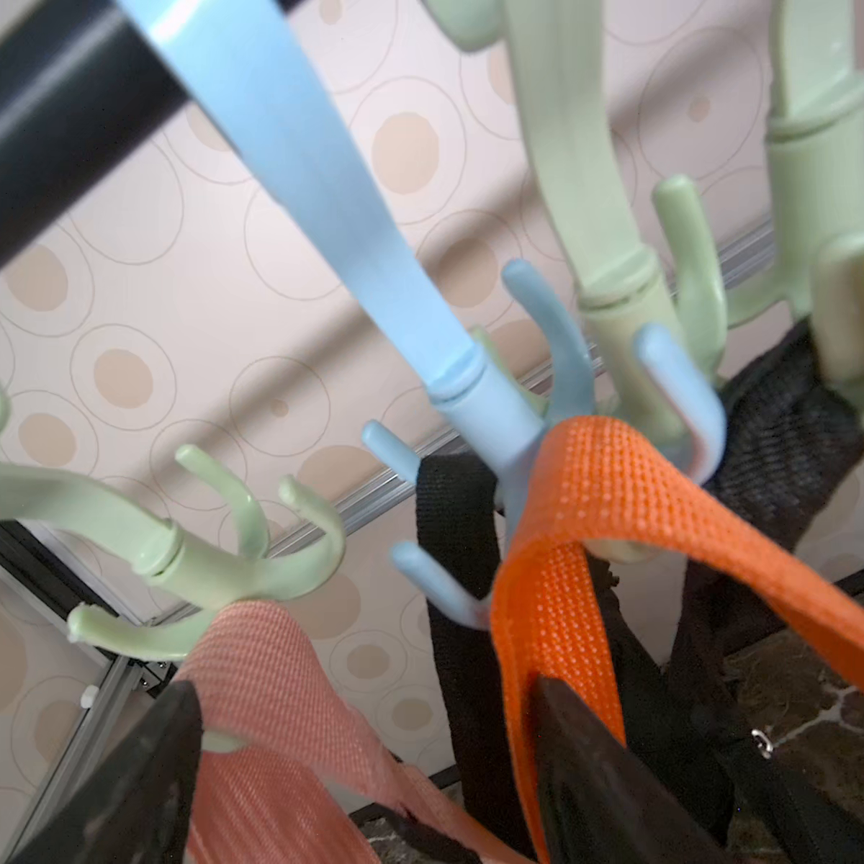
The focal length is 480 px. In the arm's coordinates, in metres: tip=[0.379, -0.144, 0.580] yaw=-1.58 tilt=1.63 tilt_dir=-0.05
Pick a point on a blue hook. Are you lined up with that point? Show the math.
Blue hook: pixel (487, 389)
Spot straight below the gripper: (364, 704)
Error right in the picture ≈ 0.049 m
Error up in the picture ≈ 0.017 m
Picture right, in the arm's axes = (cos(yaw), sin(yaw)) = (cos(-1.58), sin(-1.58)) = (-0.009, -1.000)
Picture up, in the arm's axes = (-sin(yaw), cos(yaw)) = (1.000, -0.009)
Move = error right × picture right + error up × picture up = 0.049 × (-0.009, -1.000) + 0.017 × (1.000, -0.009) = (0.017, -0.049) m
New position = tip + move = (0.379, -0.144) + (0.017, -0.049) = (0.396, -0.193) m
Distance to move = √(0.017² + (-0.049)²) = 0.052 m
Lined up (within 0.02 m)? 0.052 ≥ 0.02, so no
